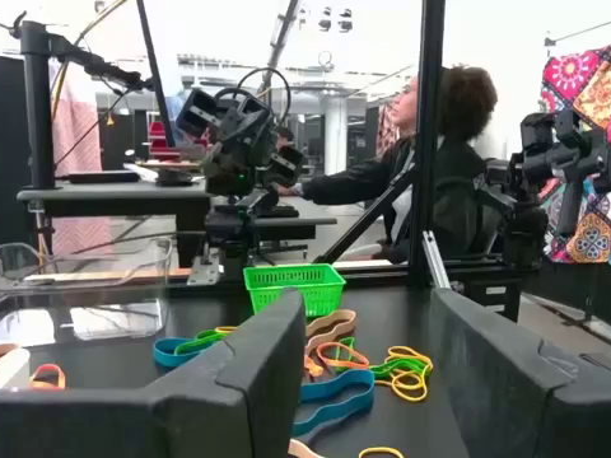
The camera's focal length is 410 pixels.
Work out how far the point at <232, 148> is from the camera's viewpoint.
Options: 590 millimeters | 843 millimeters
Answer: 590 millimeters
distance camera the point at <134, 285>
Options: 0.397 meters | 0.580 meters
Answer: 0.580 meters
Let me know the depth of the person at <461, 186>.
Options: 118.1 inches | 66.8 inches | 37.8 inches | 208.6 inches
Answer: 37.8 inches
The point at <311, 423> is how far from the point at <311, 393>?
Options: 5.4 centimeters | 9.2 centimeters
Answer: 5.4 centimeters
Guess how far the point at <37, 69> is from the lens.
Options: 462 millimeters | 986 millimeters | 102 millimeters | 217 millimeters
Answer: 986 millimeters
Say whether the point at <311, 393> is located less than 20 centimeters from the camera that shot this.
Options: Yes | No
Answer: No
